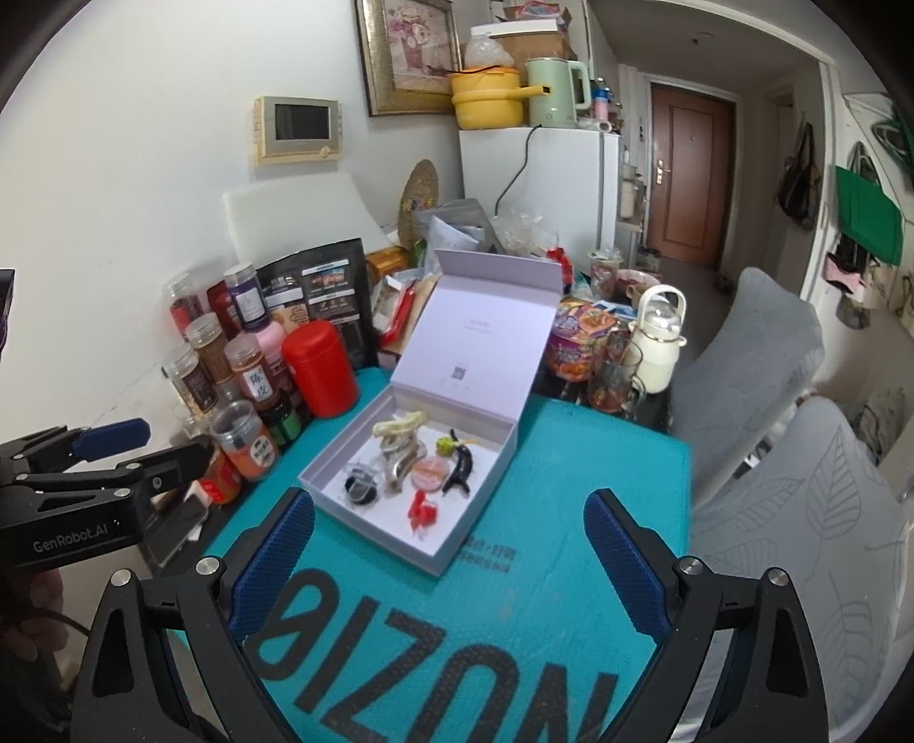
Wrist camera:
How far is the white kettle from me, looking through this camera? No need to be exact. 20 in
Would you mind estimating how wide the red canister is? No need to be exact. 4 in
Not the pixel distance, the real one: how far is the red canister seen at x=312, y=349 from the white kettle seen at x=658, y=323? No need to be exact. 22 in
